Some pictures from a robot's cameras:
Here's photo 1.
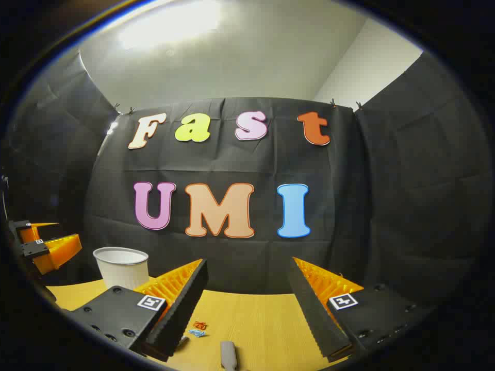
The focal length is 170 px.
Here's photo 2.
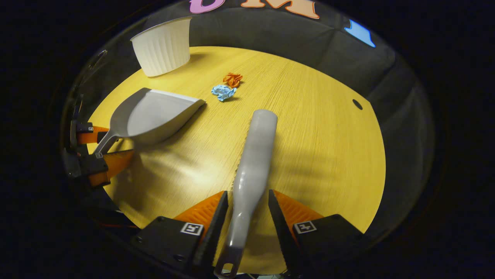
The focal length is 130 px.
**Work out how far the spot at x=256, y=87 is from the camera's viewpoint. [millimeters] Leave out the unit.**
261

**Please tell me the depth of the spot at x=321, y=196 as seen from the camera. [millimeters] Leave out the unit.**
184

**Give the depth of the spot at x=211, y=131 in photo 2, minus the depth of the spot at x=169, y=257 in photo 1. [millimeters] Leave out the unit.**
-522

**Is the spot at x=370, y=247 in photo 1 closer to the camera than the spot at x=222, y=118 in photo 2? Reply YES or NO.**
NO

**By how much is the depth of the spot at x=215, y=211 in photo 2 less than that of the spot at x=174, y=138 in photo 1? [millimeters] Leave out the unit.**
885

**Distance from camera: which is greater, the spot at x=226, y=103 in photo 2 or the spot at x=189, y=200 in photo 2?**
spot at x=226, y=103 in photo 2

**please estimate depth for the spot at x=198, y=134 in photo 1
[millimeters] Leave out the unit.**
984

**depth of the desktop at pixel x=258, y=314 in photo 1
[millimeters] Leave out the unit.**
467

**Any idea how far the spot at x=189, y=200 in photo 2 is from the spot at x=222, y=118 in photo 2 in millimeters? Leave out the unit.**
168

